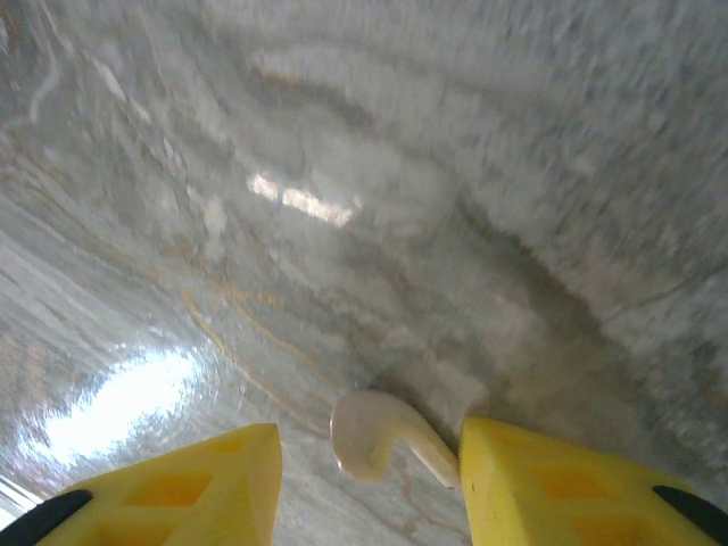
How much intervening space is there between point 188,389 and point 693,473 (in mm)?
123

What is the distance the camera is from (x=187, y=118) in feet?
0.266

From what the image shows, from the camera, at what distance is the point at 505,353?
0.079 metres

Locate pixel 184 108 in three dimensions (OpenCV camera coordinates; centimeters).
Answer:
(-3.3, -3.0, 8.0)

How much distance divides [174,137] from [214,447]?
5.8cm

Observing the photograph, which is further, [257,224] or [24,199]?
[24,199]

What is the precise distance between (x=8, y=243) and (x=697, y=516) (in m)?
0.171

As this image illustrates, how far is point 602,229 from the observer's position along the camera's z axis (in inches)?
2.43

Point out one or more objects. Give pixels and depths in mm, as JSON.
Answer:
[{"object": "table", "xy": [341, 171], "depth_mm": 74}]

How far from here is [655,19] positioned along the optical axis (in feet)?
0.159

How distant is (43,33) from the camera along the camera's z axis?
8.4 cm

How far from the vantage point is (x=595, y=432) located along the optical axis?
0.080m

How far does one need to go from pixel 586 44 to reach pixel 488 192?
0.022 meters

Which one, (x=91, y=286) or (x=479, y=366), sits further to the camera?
(x=91, y=286)

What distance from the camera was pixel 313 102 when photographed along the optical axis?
0.229 ft

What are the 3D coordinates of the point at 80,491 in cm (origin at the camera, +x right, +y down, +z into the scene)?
(-4.2, 3.2, 6.4)

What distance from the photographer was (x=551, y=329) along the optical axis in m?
0.073

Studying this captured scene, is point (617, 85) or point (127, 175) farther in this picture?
point (127, 175)
